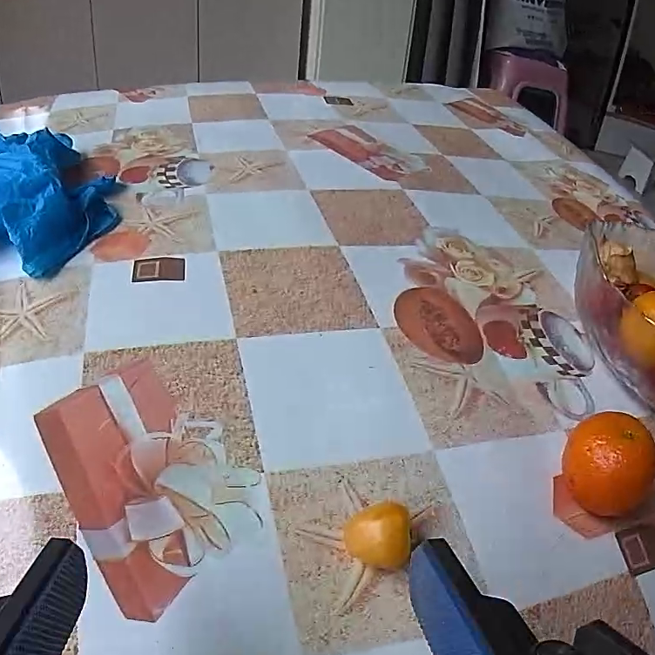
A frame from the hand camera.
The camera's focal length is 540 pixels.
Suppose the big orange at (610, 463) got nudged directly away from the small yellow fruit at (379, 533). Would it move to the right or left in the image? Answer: right
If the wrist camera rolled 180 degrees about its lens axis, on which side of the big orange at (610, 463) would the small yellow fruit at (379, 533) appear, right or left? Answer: right
